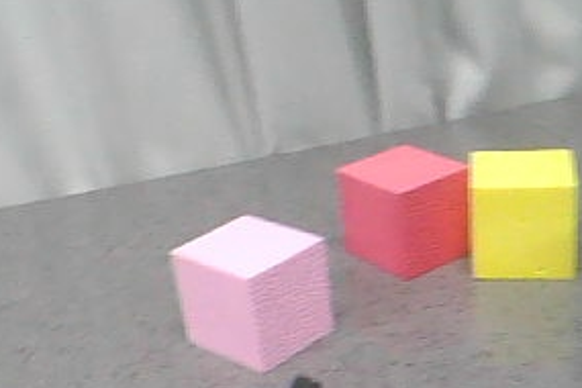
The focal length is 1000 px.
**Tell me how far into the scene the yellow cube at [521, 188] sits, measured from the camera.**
I'd say 23.0 inches.

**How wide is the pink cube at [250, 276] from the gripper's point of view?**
3.3 inches

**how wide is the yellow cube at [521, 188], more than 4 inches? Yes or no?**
no

